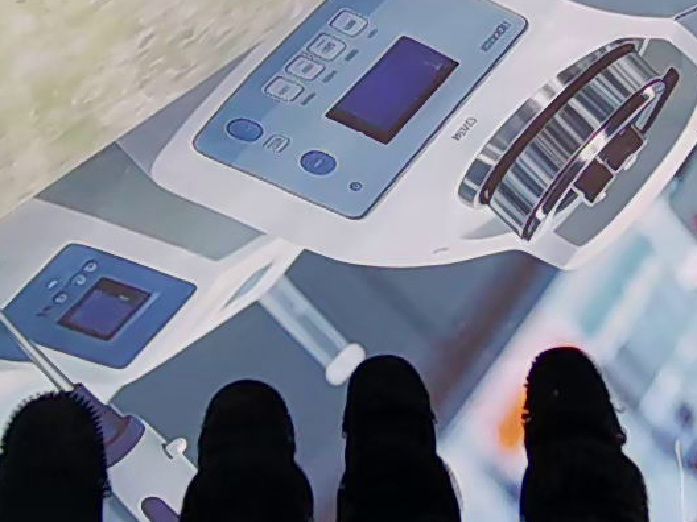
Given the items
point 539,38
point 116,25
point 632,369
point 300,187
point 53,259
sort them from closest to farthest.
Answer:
1. point 116,25
2. point 53,259
3. point 300,187
4. point 632,369
5. point 539,38

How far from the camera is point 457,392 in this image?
2.068 ft

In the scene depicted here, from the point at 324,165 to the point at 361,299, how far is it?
0.126 meters

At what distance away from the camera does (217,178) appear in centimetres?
61.8

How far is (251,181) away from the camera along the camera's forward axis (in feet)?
2.056

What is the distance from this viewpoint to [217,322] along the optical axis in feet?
1.933

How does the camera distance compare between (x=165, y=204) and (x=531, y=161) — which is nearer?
(x=165, y=204)

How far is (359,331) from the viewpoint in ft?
2.030

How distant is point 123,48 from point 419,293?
13.25 inches

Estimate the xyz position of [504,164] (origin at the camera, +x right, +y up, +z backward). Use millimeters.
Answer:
(157, 97, -706)

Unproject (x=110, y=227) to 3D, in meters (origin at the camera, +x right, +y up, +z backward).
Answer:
(-0.186, 0.028, -0.586)

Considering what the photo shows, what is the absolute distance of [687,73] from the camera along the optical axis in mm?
825

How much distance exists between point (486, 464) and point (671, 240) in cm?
32.4

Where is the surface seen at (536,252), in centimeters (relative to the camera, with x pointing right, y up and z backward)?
(18.4, 0.9, -68.9)

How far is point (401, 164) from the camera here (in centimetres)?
67.2

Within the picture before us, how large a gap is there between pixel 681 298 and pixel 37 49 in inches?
25.39

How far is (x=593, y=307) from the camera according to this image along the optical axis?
694 mm

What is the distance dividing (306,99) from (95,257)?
0.230 m

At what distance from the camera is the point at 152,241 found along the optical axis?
59.2 cm

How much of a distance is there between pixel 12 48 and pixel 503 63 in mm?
537

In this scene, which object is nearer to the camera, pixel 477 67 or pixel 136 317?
pixel 136 317

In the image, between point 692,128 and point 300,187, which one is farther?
point 692,128

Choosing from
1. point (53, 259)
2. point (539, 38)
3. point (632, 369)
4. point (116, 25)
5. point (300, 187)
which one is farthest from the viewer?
point (539, 38)
